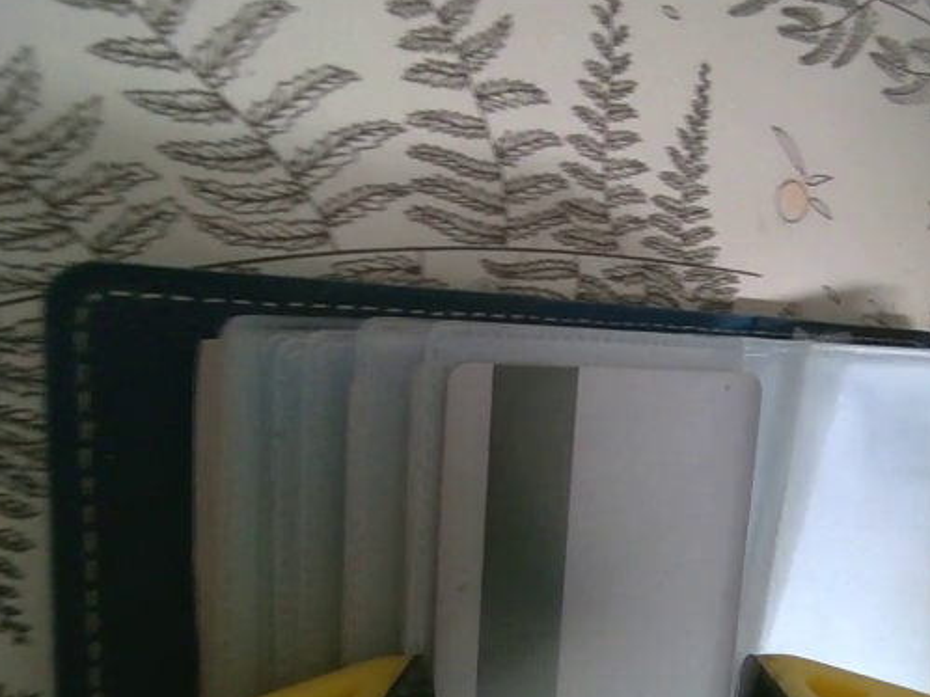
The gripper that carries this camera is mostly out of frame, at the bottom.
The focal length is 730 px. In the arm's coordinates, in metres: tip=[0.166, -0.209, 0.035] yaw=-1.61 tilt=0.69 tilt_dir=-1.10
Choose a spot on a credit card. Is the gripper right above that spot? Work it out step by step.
Credit card: pixel (604, 571)
Going straight down, the gripper lands at: (555, 666)
Gap right in the image ≈ 0.007 m
Gap up in the image ≈ 0.013 m
Image right, in the arm's axes = (cos(yaw), sin(yaw)) = (cos(-1.61), sin(-1.61)) = (-0.039, -0.999)
Image up, in the arm's axes = (-sin(yaw), cos(yaw)) = (0.999, -0.039)
Move = gap right · image right + gap up · image up = 0.007 · (-0.039, -0.999) + 0.013 · (0.999, -0.039) = (0.013, -0.007) m
New position = tip + move = (0.166, -0.209) + (0.013, -0.007) = (0.179, -0.216) m
Distance to move = √(0.013² + (-0.007)²) = 0.015 m
Lined up (within 0.02 m)? 0.015 < 0.02, so yes
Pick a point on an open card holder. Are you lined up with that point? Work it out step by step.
Open card holder: pixel (129, 515)
Going straight down, the gripper lands at: (555, 666)
Gap right in the image ≈ -0.048 m
Gap up in the image ≈ 0.027 m
Image right, in the arm's axes = (cos(yaw), sin(yaw)) = (cos(-1.61), sin(-1.61)) = (-0.039, -0.999)
Image up, in the arm's axes = (-sin(yaw), cos(yaw)) = (0.999, -0.039)
Move = gap right · image right + gap up · image up = -0.048 · (-0.039, -0.999) + 0.027 · (0.999, -0.039) = (0.029, 0.047) m
New position = tip + move = (0.166, -0.209) + (0.029, 0.047) = (0.195, -0.162) m
Distance to move = √(0.029² + 0.047²) = 0.055 m
Lined up (within 0.02 m)? 0.055 ≥ 0.02, so no
